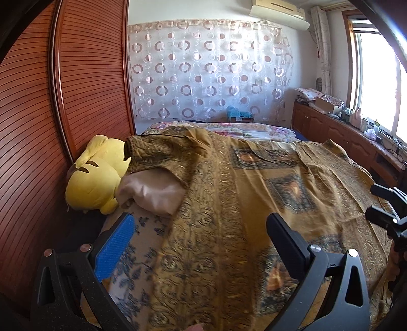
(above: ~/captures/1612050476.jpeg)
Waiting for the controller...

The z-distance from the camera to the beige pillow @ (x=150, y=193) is 21.9 cm.
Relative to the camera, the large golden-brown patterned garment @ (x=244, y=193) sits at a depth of 26.6 cm.
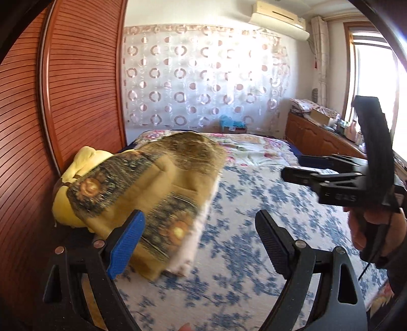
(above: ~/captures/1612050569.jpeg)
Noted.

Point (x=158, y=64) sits 157.3 cm from the camera.
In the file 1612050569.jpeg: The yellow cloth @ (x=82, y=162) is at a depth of 48.1 cm.
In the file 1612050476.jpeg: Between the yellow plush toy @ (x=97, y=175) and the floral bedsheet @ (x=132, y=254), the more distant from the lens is the yellow plush toy.
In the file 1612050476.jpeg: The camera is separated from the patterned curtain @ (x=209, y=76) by 171.0 cm.
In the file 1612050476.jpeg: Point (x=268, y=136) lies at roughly 120.6 cm from the camera.
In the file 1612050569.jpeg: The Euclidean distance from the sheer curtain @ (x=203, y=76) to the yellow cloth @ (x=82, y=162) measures 172.7 cm.
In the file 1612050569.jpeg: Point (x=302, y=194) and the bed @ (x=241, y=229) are 20.1 cm apart.
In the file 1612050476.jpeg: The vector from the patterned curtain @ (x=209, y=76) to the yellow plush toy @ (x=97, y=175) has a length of 178.1 cm.
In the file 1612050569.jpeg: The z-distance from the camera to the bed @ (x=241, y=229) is 24.4 cm.
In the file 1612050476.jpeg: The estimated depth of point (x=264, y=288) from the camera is 11.6 cm.
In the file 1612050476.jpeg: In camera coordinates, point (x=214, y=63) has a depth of 162.0 cm.
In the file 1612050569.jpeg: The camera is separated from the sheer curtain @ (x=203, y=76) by 168.3 cm.
